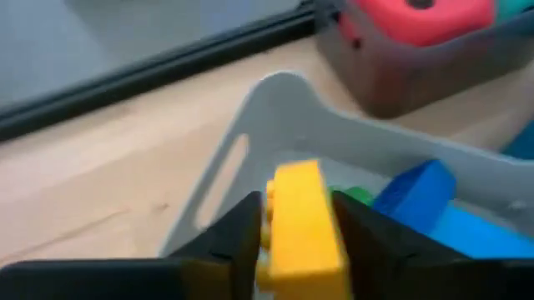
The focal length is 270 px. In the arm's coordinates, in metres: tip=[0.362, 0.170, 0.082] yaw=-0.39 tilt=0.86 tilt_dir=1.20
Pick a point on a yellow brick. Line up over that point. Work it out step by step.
Yellow brick: at (302, 225)
Going straight down, the gripper lands at: (294, 199)
Error right in the image ≈ 0.001 m
Error up in the image ≈ -0.016 m
Image right, in the arm's axes = (cos(yaw), sin(yaw)) = (cos(-0.39), sin(-0.39)) = (0.925, -0.380)
Image up, in the arm's axes = (-sin(yaw), cos(yaw)) = (0.380, 0.925)
Move = error right × image right + error up × image up = 0.001 × (0.925, -0.380) + (-0.016) × (0.380, 0.925) = (-0.005, -0.015) m
New position = tip + move = (0.362, 0.170) + (-0.005, -0.015) = (0.357, 0.155) m
Length of the move = √((-0.005)² + (-0.015)²) = 0.016 m
Lined up before the move (within 0.02 m)? 0.016 < 0.02, so yes
